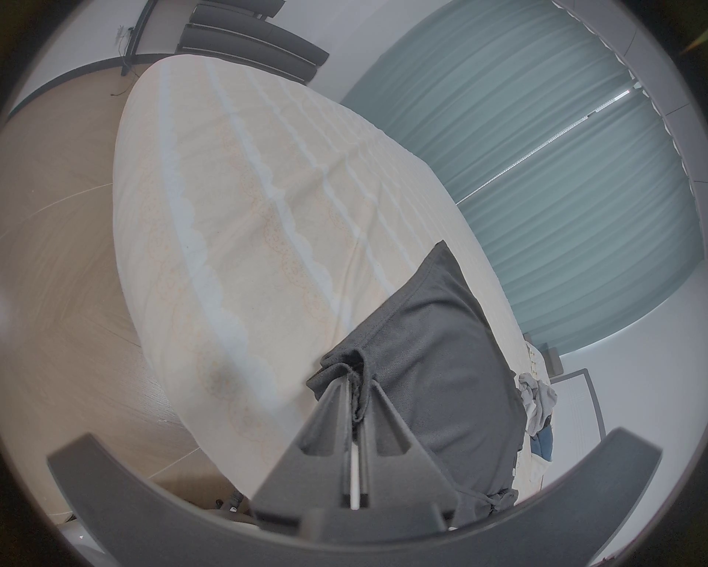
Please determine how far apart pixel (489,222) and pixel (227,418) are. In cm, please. approx. 182.6 centimetres
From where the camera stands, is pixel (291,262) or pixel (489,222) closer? pixel (291,262)
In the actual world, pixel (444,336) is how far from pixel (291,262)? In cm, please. approx. 19.1 centimetres
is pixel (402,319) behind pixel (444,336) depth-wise no
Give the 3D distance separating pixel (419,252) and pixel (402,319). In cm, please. approx. 15.8 centimetres
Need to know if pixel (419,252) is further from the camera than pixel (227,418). yes
